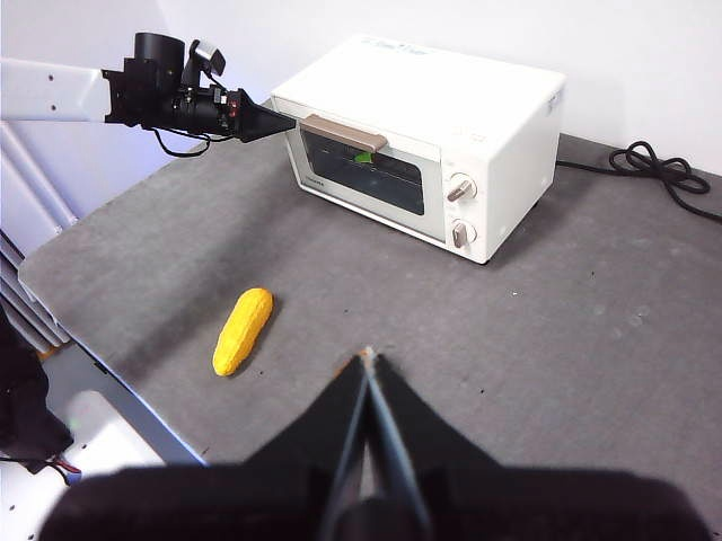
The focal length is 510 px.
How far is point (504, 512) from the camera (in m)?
0.053
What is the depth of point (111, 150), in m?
1.546
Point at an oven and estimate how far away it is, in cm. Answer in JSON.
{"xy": [439, 113], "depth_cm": 63.7}
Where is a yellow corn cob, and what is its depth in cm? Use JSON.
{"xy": [244, 329], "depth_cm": 66.2}
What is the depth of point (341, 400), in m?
0.101
